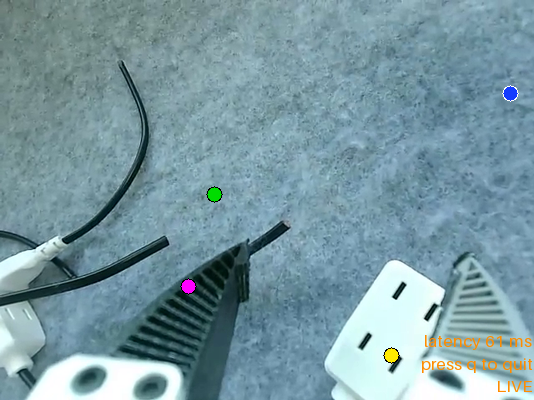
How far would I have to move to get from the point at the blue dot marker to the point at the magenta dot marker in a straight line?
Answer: 15.1 centimeters
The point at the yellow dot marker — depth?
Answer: 13.1 centimeters
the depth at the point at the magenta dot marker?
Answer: 10.4 centimeters
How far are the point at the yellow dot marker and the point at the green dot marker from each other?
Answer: 10.6 centimeters
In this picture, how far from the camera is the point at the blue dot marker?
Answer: 15.8 centimeters
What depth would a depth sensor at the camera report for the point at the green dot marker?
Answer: 18.7 centimeters
